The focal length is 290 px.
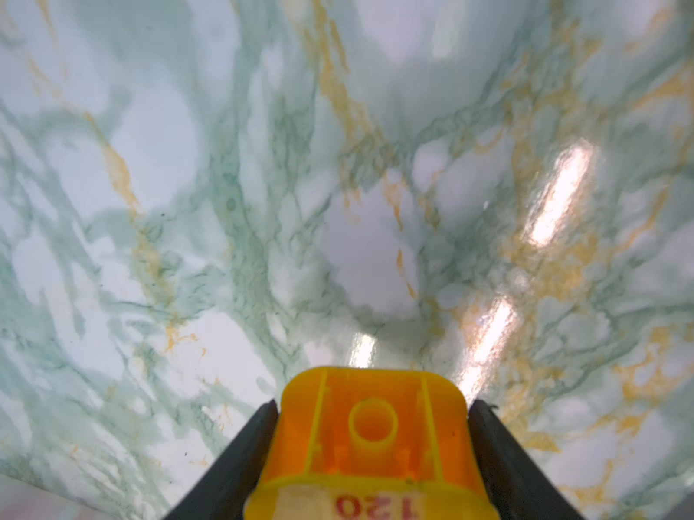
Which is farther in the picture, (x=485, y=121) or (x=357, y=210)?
(x=357, y=210)

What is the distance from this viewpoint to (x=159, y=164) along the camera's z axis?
11.7 centimetres

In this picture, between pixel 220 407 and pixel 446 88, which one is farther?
pixel 220 407

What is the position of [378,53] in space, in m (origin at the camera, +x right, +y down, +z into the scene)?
(0.009, -0.056, 0.082)

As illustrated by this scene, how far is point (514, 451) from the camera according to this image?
0.230 feet

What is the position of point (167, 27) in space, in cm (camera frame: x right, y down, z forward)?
(-5.7, -7.0, 9.6)

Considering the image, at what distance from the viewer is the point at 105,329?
16.9 centimetres

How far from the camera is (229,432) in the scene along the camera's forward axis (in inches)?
7.07

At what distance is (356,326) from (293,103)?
3.23 inches

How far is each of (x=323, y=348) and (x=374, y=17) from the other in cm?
11.5

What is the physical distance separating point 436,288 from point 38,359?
25.1 cm

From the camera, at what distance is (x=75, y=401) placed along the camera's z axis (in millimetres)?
211

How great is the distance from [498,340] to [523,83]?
0.267ft

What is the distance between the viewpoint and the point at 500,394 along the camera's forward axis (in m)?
0.12

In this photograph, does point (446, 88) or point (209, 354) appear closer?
point (446, 88)

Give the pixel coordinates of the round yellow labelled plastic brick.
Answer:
(371, 450)

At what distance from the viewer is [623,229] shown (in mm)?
82

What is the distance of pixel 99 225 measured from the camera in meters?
0.14
